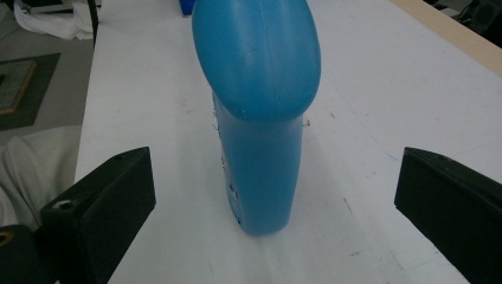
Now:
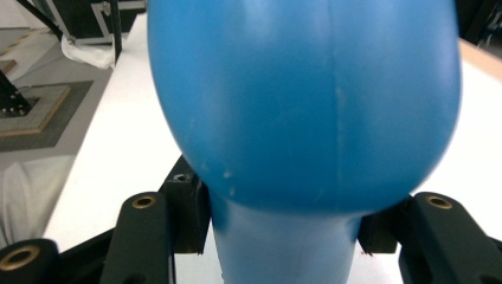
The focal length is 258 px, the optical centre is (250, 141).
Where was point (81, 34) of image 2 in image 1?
[36, 2]
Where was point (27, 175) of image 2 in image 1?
[30, 147]
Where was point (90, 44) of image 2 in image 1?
[48, 12]
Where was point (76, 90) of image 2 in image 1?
[43, 64]
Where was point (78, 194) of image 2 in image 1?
[92, 150]
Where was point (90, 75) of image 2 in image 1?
[55, 47]
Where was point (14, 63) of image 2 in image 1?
out of view
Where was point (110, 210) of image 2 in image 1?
hidden
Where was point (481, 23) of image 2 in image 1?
out of view
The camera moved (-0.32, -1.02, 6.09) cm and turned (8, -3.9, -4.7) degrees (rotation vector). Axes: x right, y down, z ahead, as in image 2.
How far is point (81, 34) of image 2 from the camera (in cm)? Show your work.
Same point in image 1: (36, 2)
Lens distortion: small
Without the rotation = (36, 2) rotated by (-8, 3.9, 4.7) degrees = (85, 37)
Parallax in x = 85 − 81 = 4 px, too small to triangulate
Depth by eye ≈ 181.0 cm
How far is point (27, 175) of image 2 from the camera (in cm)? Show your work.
Same point in image 1: (30, 147)
Lens distortion: small
Without the rotation = (30, 147) rotated by (-8, 3.9, 4.7) degrees = (56, 165)
Parallax in x = 56 − 27 = 29 px
Pixels from centre = 56 − 250 = -194 px
Depth = (focal length × move right − pixels from centre × move ahead) ÷ parallax = (258 × (-0.32) − (-194) × 6.09) ÷ 29 = (-82.56 − (-1181.46)) ÷ 29 = 1098.9 ÷ 29 = 37.9 cm
